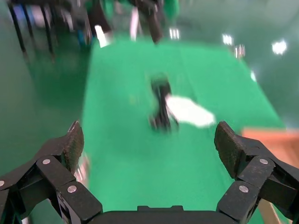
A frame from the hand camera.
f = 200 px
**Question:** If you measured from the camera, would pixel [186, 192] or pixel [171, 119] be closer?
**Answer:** pixel [186, 192]

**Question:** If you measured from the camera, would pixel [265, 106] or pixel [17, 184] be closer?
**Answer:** pixel [17, 184]

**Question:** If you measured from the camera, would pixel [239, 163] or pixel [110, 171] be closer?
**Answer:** pixel [239, 163]

